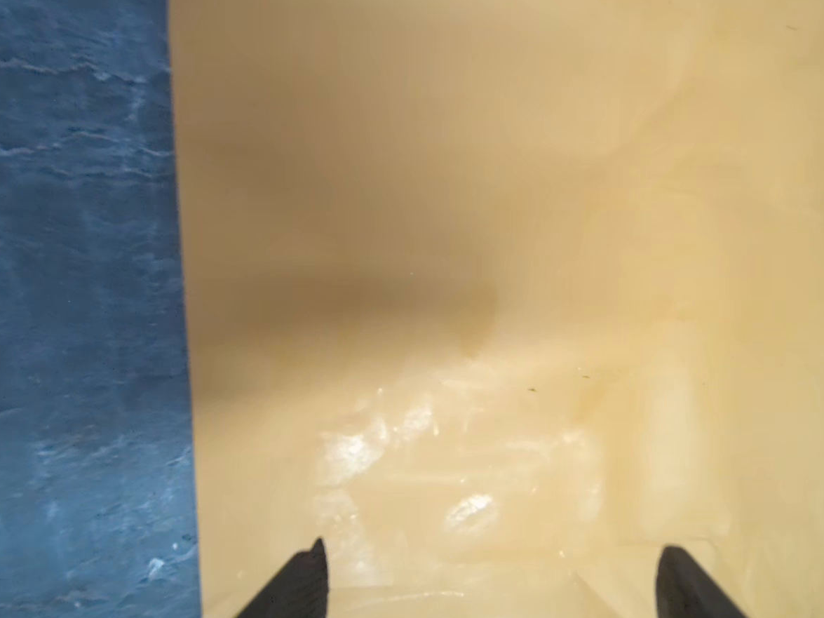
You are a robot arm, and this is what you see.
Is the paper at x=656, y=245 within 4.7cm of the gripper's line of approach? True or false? False
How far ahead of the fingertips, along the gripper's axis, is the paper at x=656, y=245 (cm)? 9.9
